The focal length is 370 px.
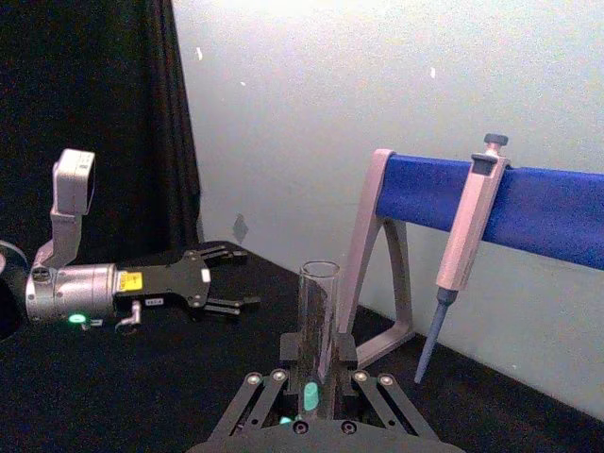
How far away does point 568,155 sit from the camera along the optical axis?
1.211 ft

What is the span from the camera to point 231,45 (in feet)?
2.52

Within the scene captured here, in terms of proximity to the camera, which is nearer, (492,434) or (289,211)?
(492,434)

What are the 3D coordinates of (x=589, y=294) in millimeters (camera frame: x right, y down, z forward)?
(300, 71, 382)

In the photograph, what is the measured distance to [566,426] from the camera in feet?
1.26

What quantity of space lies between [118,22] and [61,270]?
74.8 centimetres

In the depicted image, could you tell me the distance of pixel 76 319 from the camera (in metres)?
0.37

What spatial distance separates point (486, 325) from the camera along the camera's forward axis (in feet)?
1.55

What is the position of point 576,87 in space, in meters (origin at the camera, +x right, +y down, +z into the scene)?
(0.265, -0.134, 0.353)

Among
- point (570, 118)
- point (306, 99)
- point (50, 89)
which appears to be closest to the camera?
point (570, 118)

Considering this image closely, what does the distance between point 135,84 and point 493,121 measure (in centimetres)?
83.4

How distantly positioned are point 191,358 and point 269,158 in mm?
419

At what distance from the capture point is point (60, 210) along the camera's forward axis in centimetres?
30.0

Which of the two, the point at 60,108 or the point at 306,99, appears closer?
the point at 306,99

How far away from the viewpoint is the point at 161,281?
399 millimetres

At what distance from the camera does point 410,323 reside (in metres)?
0.53

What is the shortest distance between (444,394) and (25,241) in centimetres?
89.6

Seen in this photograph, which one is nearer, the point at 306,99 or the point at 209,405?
the point at 209,405

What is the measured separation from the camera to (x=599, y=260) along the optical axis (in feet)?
0.87

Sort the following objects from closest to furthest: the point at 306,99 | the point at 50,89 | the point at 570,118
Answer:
1. the point at 570,118
2. the point at 306,99
3. the point at 50,89

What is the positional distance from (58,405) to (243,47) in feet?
2.18

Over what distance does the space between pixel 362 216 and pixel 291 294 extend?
28.9 centimetres

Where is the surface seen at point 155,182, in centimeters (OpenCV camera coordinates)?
(-38.9, -11.9, 99.9)
